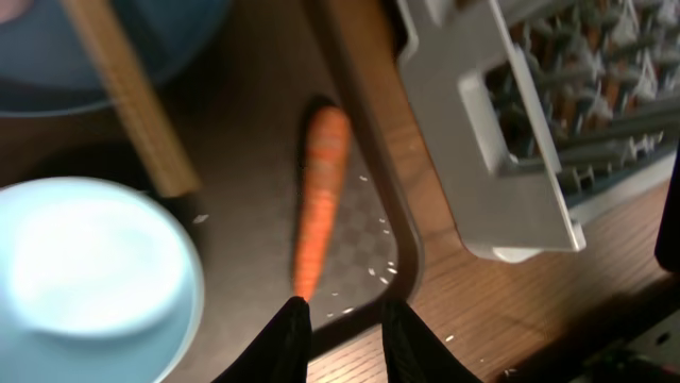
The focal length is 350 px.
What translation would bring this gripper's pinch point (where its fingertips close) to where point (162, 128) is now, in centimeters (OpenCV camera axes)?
(-8.4, -6.4, 6.5)

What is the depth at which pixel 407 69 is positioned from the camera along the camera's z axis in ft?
0.81

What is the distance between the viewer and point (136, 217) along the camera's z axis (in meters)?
0.20

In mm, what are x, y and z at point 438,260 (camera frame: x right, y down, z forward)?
(75, 53, 269)

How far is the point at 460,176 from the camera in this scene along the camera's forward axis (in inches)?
9.54

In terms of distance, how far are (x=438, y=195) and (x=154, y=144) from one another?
19.7cm

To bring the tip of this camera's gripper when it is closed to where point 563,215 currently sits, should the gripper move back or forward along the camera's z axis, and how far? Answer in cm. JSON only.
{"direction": "forward", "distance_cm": 8.1}

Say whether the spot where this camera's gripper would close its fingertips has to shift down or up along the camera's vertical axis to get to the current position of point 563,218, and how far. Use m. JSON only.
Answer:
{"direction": "up", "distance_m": 0.020}

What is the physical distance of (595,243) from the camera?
0.31 metres

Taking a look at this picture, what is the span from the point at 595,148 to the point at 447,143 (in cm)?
13.0

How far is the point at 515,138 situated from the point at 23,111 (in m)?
0.30

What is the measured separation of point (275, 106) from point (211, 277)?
0.396ft

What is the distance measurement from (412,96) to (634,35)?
214mm

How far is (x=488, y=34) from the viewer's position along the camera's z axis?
6.94 inches

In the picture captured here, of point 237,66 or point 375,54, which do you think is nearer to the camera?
point 237,66

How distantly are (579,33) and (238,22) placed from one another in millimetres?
273

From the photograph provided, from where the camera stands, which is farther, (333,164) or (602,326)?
(602,326)

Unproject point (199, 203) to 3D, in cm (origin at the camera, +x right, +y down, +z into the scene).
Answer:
(-9.3, 0.7, 22.3)

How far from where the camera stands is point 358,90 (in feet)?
0.79

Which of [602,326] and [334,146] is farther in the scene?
[602,326]

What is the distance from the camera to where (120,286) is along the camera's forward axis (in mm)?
210

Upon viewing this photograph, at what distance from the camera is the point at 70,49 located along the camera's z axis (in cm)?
20.3

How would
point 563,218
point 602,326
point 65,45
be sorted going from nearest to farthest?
1. point 563,218
2. point 65,45
3. point 602,326

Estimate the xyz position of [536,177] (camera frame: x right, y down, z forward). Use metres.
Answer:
(0.103, -0.008, 0.183)

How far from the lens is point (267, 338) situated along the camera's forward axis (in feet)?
0.23

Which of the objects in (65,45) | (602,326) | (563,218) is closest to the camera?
(563,218)

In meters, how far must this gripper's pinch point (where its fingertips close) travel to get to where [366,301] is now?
0.16
